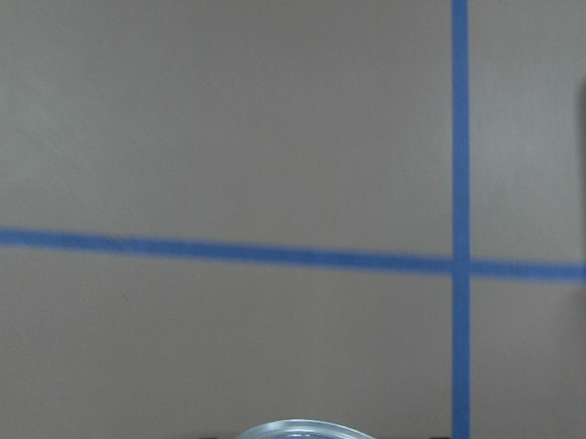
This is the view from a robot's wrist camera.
How far away does the spot at <522, 369> sit from the point where this was shot in cm? 24.5 cm or so.
Between the spot at <262, 46> and the spot at <87, 168>, what's the distance in cm? It's about 12.9 cm.
So how far is the spot at <109, 56> from the spot at <522, 369> in cm? I get 30.9 cm.
Check: the spot at <109, 56> nearer than 10 cm to camera? Return a boolean. false
